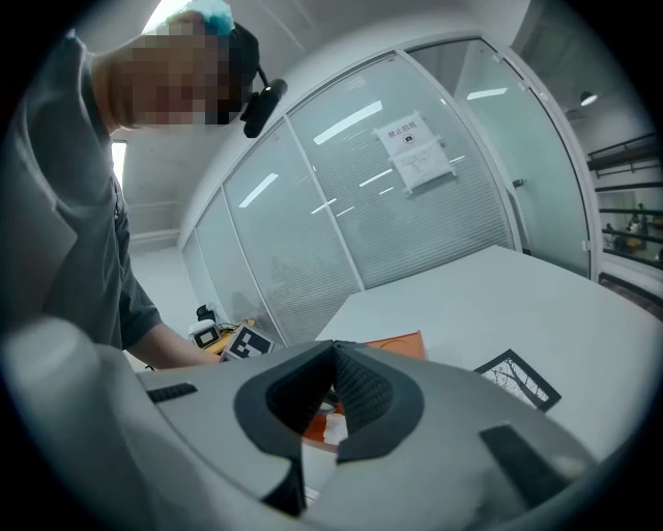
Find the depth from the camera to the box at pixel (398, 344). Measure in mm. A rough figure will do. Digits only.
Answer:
332
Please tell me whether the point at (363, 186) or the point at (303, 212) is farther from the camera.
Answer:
point at (303, 212)
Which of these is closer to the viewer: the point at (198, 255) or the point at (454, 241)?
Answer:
point at (454, 241)
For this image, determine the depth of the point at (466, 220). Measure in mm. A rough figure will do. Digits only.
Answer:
759
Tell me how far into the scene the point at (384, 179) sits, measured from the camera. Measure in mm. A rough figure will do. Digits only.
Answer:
904
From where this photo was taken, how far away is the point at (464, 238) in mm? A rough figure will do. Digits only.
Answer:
784
